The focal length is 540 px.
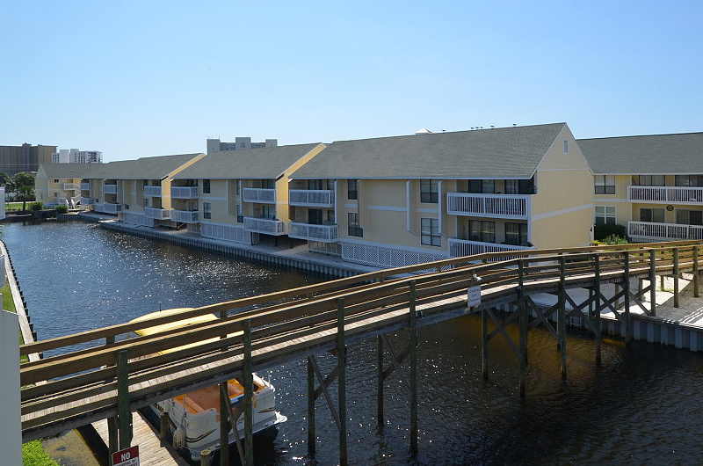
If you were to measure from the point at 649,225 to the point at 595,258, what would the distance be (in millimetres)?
20605

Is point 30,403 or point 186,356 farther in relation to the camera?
point 186,356

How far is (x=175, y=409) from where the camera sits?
1599cm

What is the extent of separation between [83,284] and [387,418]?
1275 inches

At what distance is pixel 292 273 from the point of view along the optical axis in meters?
45.1

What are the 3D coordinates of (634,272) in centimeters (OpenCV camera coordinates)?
(1337, 184, 2548)

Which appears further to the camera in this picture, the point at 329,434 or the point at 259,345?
the point at 329,434

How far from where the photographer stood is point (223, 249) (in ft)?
182

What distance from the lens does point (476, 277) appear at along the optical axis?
2012cm

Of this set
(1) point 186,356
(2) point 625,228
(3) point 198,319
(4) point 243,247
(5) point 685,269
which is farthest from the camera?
(4) point 243,247

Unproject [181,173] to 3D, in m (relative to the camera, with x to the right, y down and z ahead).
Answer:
(-21.85, -7.62, 69.44)

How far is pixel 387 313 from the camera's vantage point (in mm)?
17328

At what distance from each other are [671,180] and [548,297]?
1852cm

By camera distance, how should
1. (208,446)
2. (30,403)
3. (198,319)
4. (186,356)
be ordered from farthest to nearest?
1. (198,319)
2. (208,446)
3. (186,356)
4. (30,403)

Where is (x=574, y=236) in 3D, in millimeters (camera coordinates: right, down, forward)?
(14778, 262, 35844)

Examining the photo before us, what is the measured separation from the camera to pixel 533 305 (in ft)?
72.7

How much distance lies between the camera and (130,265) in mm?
49438

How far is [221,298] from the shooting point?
37.2 meters

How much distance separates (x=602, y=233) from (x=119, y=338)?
35541 mm

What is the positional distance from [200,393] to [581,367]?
1550 centimetres

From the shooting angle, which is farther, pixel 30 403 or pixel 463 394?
pixel 463 394

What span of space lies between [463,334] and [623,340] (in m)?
7.41

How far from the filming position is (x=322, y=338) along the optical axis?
14820mm
